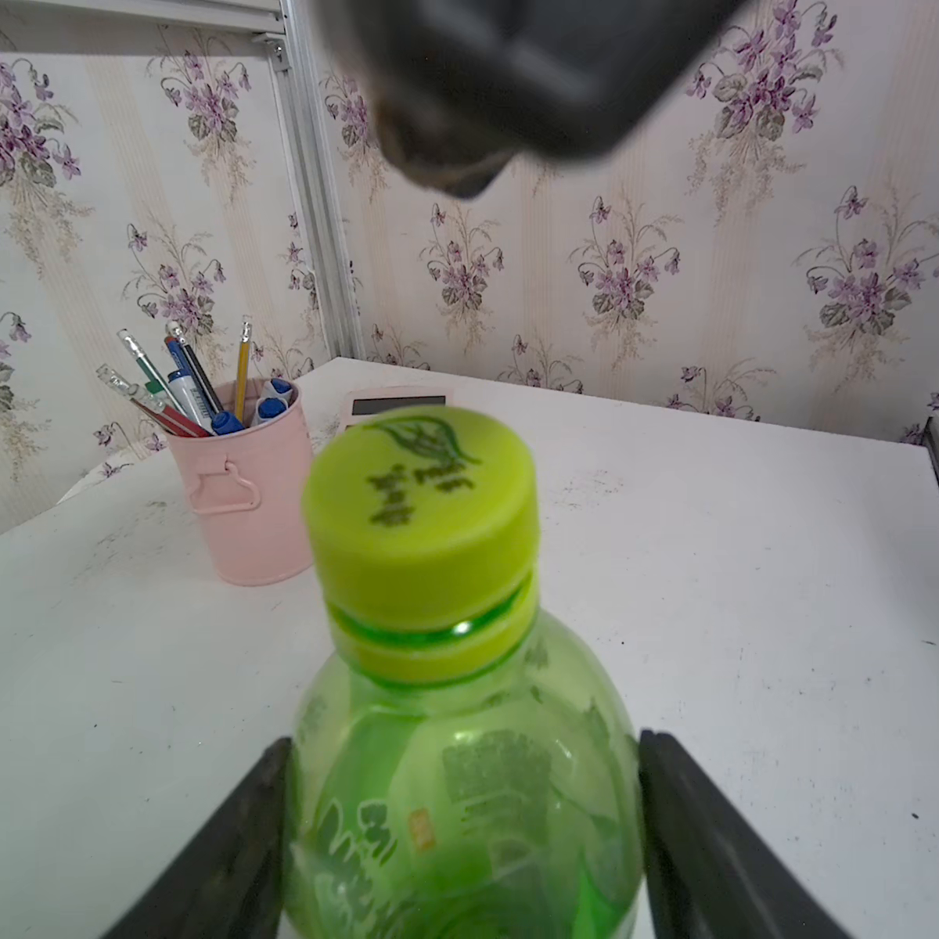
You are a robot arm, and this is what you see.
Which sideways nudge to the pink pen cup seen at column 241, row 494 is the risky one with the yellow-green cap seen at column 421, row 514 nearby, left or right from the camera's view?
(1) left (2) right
(2)
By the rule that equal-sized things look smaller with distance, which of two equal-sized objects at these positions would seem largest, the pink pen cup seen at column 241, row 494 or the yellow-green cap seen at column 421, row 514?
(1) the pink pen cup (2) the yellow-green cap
(2)
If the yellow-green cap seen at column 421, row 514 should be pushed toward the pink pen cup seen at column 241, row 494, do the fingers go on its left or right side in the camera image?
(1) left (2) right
(2)
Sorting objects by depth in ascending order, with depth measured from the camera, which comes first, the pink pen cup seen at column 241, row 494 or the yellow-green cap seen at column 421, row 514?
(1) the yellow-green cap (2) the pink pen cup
(1)
